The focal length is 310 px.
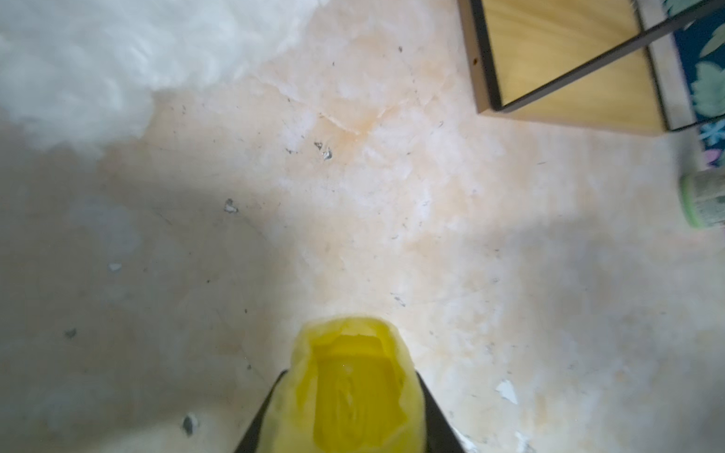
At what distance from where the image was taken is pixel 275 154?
0.150 m

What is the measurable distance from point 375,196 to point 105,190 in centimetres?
12.0

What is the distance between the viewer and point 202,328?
0.127m

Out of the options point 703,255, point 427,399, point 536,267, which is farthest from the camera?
point 703,255

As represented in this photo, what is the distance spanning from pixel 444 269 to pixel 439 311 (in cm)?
2.3

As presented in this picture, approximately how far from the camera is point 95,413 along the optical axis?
0.109 meters

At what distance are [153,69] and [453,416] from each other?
202 millimetres

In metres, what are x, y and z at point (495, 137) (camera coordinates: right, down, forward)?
(0.098, -0.062, 0.231)

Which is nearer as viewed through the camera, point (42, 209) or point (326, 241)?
point (42, 209)

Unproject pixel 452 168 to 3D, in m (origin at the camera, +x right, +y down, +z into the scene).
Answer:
(0.059, -0.036, 0.206)

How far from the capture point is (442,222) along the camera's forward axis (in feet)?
0.641

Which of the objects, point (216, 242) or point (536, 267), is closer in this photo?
point (216, 242)

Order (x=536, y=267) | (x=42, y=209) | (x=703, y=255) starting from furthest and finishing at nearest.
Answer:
(x=703, y=255)
(x=536, y=267)
(x=42, y=209)

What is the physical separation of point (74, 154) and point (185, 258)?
0.054m

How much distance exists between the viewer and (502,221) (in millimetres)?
222

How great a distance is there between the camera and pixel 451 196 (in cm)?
20.1

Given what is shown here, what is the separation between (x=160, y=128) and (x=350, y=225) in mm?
95

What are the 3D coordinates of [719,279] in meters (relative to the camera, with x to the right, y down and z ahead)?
(0.428, 0.057, 0.392)

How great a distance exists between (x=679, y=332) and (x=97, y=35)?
0.476m

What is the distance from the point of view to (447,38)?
221 mm

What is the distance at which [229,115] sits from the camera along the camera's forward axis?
0.467 feet

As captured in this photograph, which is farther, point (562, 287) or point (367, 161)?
point (562, 287)

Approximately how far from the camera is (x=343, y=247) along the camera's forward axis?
0.161 meters
